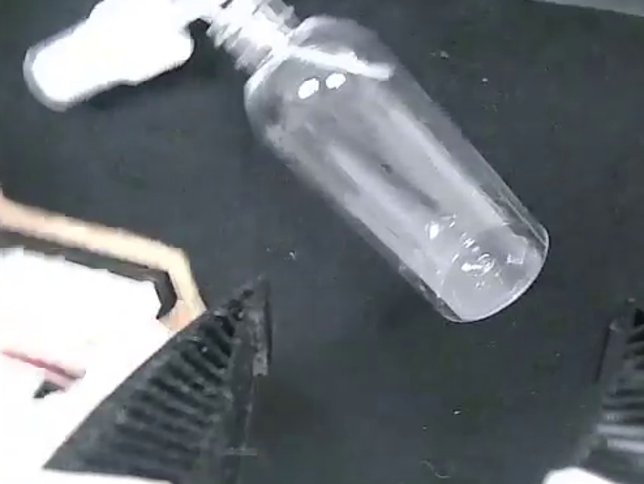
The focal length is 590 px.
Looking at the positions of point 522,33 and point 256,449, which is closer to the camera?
point 522,33

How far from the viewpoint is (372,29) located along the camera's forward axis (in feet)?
0.582

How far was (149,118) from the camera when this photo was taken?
7.33 inches

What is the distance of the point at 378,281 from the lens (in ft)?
0.701

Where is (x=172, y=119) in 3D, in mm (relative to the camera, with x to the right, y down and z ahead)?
(-47, -39, 186)

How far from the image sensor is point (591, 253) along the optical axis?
0.695ft

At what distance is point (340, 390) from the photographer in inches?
9.18

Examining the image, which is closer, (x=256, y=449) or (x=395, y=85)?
(x=395, y=85)

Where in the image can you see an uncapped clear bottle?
(395, 174)

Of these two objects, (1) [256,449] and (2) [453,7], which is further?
(1) [256,449]

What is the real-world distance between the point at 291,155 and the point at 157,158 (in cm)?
4.4

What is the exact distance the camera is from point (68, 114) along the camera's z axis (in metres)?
0.185

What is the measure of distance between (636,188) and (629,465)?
5.71 inches

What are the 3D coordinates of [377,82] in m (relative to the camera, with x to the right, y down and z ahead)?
(0.017, -0.049, 0.180)

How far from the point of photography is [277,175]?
0.195m

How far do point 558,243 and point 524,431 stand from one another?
85 mm

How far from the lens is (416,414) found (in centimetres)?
23.9

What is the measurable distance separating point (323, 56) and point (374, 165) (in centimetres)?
3.8
